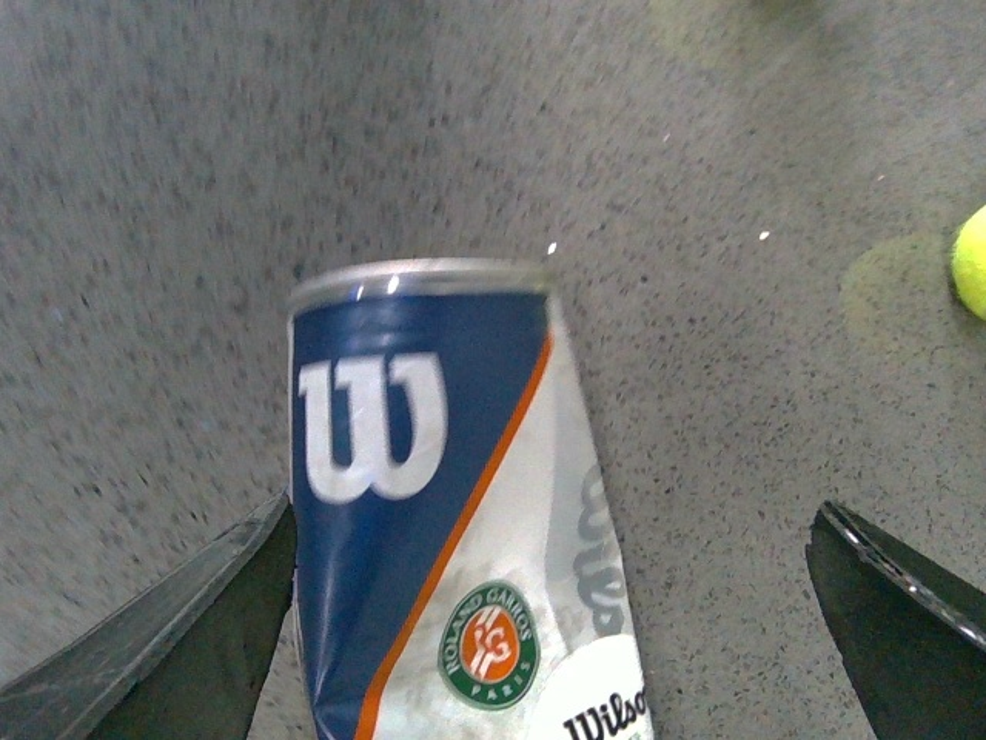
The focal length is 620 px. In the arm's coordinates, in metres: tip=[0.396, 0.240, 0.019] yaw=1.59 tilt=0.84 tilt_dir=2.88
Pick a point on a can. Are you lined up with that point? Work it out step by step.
Can: pixel (447, 523)
Where the gripper would land if lowered straight down: (479, 522)
Gap right in the image ≈ -0.007 m
Gap up in the image ≈ -0.001 m
Image right, in the arm's axes = (cos(yaw), sin(yaw)) = (cos(1.59), sin(1.59)) = (-0.019, 1.000)
Image up, in the arm's axes = (-sin(yaw), cos(yaw)) = (-1.000, -0.019)
Move = gap right × image right + gap up × image up = -0.007 × (-0.019, 1.000) + (-0.001) × (-1.000, -0.019) = (0.001, -0.007) m
Target = tip + move = (0.396, 0.240) + (0.001, -0.007) = (0.397, 0.233) m
Length of the move = √(0.001² + (-0.007)²) = 0.007 m
Lined up (within 0.02 m)? 0.007 < 0.02, so yes
